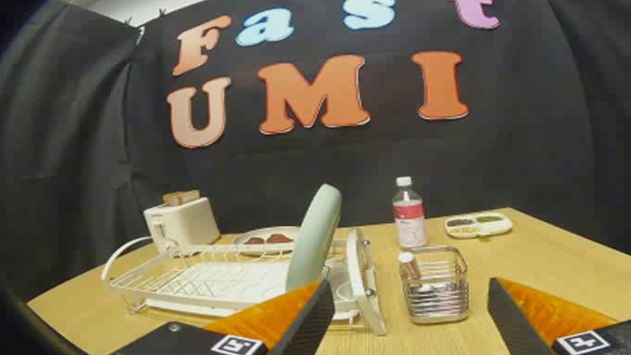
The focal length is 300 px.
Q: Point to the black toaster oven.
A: No black toaster oven in view, so I can't say.
